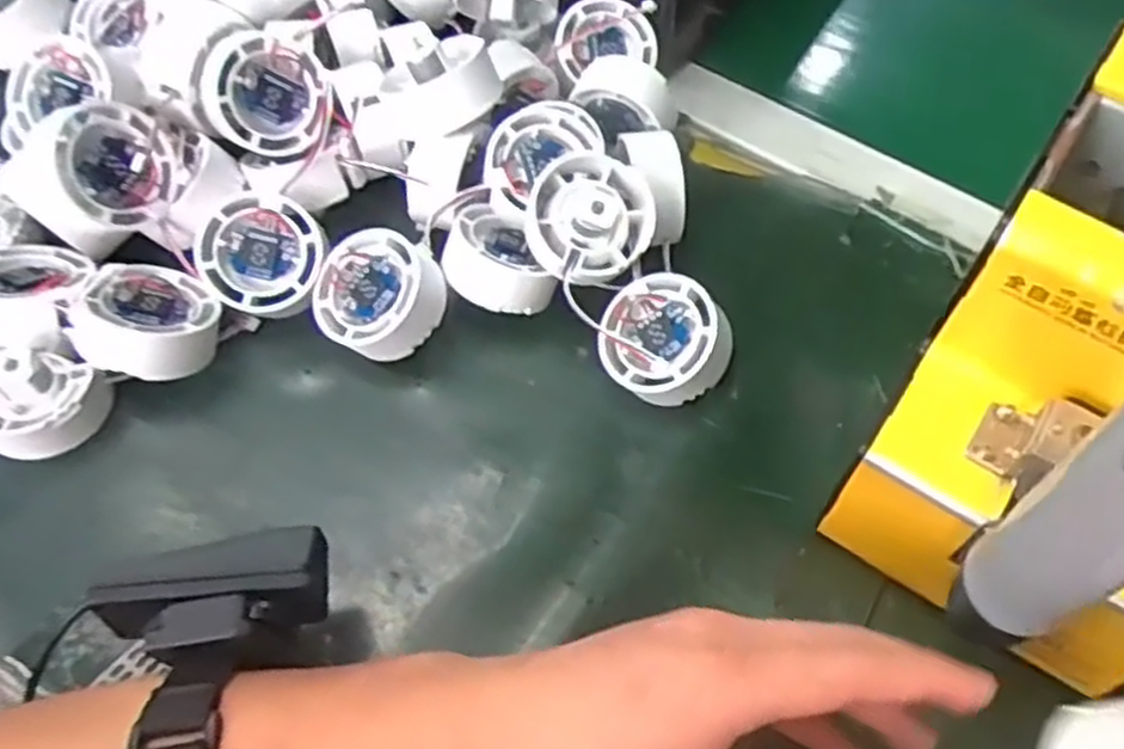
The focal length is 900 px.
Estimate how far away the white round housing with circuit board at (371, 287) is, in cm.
41.0
